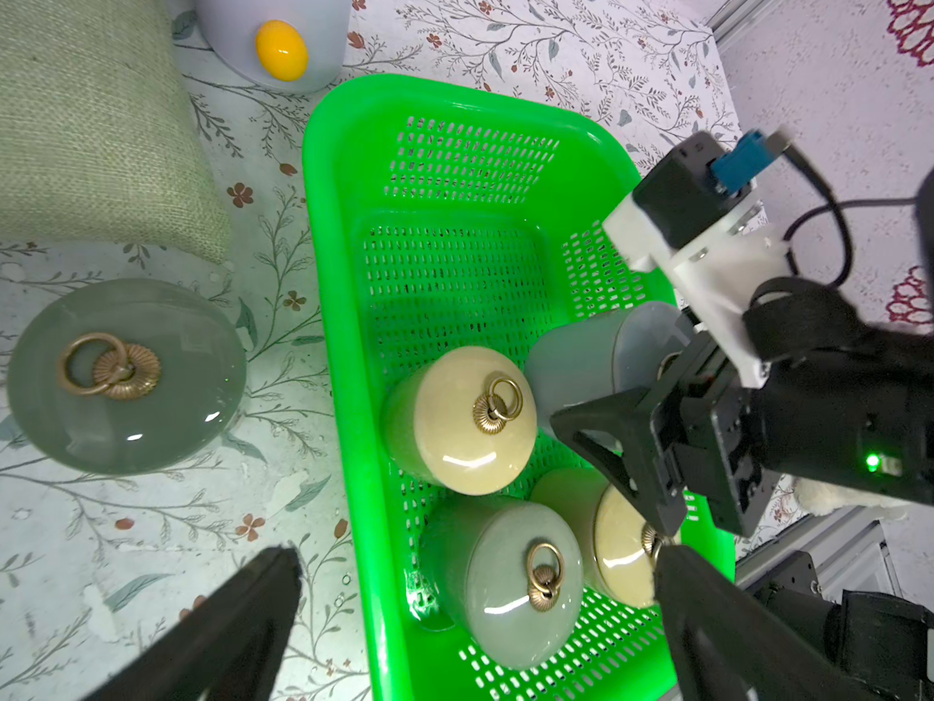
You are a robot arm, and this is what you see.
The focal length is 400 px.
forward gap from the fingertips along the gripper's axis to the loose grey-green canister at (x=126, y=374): 70mm
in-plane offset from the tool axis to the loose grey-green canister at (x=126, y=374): Left: 141mm and up: 8mm
